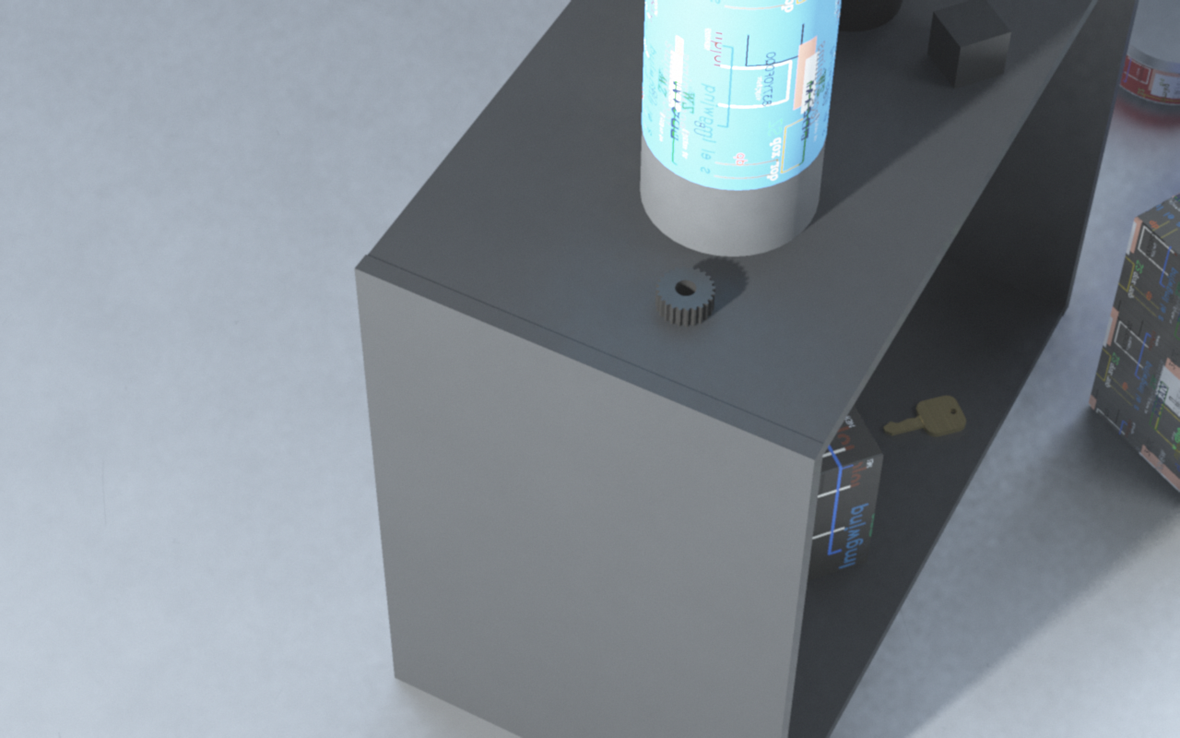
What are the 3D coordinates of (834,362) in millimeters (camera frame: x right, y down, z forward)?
(98, -3, 1019)

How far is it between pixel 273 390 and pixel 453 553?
270mm

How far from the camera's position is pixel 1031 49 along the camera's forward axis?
1136 millimetres

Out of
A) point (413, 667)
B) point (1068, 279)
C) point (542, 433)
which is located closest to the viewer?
point (542, 433)

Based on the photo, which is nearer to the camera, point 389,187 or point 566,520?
point 566,520

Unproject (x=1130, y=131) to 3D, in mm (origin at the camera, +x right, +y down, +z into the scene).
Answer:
(328, -144, 1540)

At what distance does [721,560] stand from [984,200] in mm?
418

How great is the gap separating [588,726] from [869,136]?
1.061 ft

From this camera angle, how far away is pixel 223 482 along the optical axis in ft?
4.483

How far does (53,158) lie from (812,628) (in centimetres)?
55.3

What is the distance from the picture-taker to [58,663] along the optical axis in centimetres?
129.2

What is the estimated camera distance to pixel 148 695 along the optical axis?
4.201 ft

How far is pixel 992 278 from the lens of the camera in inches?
57.13

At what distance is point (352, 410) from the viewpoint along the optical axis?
139.8 cm

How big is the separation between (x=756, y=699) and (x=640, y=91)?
27.4 centimetres

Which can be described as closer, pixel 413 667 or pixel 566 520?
pixel 566 520

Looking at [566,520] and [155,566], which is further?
[155,566]

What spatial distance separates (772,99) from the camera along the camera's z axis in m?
0.987

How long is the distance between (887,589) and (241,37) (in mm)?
562

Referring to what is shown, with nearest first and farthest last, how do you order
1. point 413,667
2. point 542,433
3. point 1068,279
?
point 542,433 → point 413,667 → point 1068,279

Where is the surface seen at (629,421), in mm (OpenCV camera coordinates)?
(16, 21, 1029)

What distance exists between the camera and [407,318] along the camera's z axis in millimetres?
1056

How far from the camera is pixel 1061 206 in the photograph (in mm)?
1384
